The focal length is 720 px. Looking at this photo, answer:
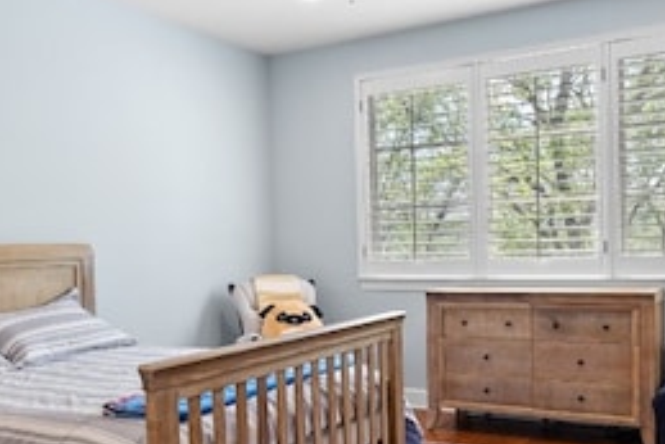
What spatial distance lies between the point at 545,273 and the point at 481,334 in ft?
2.13

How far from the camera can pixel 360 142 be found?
5.20 meters

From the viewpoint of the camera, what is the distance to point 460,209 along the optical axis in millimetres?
4770

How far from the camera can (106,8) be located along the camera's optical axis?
4426 mm

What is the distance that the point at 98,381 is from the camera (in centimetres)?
280

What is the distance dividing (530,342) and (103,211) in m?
2.59

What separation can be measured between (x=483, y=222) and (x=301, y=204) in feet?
4.88

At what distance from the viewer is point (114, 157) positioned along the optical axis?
14.5 ft

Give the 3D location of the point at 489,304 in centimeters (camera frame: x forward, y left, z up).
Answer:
(412, -93, -49)

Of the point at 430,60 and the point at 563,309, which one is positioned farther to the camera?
the point at 430,60

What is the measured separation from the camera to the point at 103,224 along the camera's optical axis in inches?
171

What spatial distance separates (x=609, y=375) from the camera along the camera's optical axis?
3739 millimetres

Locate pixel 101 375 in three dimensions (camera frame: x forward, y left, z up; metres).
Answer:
(2.91, 0.91, -0.63)

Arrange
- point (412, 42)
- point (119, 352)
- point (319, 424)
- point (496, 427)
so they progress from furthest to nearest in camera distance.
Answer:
point (412, 42) > point (496, 427) > point (119, 352) > point (319, 424)

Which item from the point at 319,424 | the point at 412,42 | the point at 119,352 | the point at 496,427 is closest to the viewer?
the point at 319,424

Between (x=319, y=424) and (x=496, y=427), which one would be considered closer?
(x=319, y=424)

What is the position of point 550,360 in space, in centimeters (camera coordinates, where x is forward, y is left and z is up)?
(391, -124, -79)

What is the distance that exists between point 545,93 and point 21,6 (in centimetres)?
299

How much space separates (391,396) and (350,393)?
326 millimetres

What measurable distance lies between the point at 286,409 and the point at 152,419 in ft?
2.04

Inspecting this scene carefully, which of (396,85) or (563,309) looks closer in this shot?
(563,309)

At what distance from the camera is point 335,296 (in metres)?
5.33

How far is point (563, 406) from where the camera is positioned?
12.6ft
